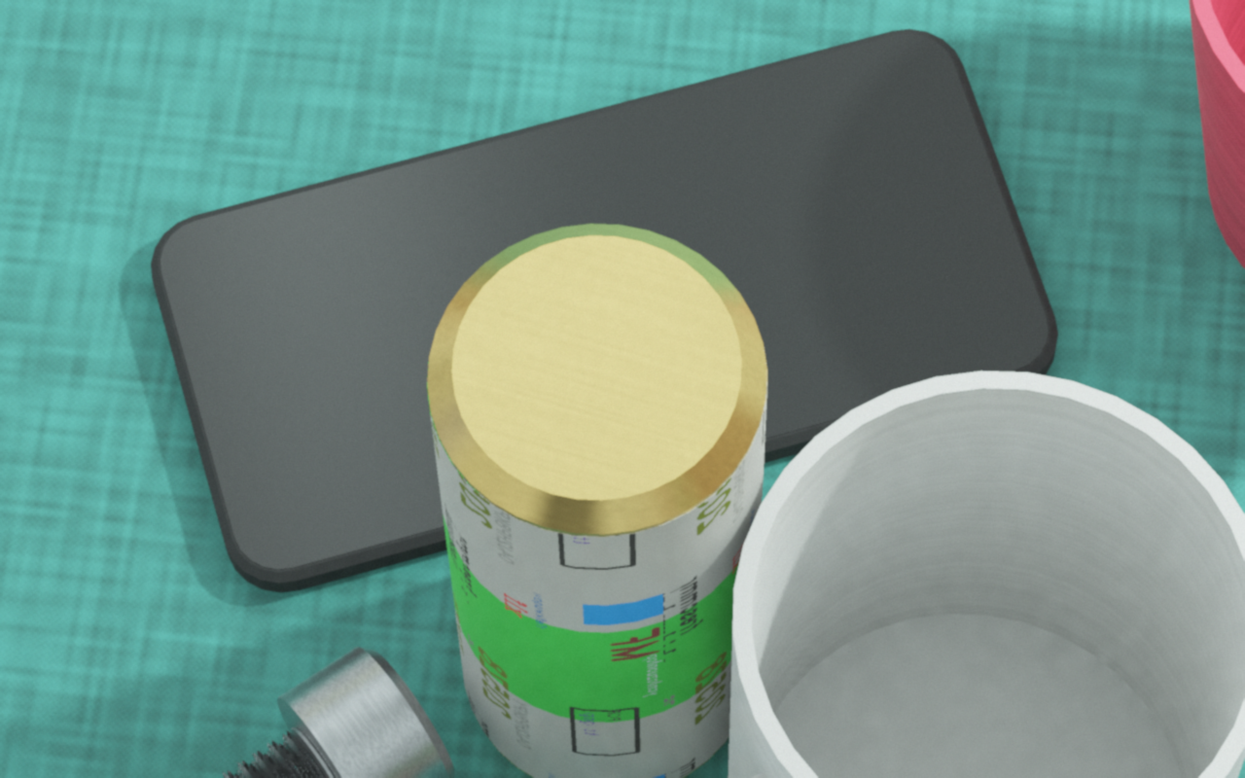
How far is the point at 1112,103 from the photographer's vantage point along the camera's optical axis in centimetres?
86.6

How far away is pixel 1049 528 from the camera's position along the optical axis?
2.546 ft

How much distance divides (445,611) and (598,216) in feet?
0.27

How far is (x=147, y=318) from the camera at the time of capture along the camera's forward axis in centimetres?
85.0

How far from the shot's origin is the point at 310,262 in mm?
845

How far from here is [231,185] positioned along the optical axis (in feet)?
2.83

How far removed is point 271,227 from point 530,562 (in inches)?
6.31

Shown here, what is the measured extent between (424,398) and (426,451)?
0.01 m

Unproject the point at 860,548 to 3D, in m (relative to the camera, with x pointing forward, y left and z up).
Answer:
(0.776, -0.041, -0.027)

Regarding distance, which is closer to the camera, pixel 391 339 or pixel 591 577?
pixel 591 577

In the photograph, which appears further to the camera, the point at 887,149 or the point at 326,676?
the point at 887,149

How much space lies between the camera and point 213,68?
87.1 cm

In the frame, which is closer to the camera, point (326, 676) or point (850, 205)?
point (326, 676)

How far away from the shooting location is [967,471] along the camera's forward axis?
0.76m

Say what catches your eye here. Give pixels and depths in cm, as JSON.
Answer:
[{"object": "phone", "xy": [726, 167], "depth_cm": 85.2}]

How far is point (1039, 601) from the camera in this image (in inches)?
31.77

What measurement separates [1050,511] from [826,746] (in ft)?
0.23

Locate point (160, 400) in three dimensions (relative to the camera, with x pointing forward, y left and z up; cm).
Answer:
(84.3, 8.6, -0.2)
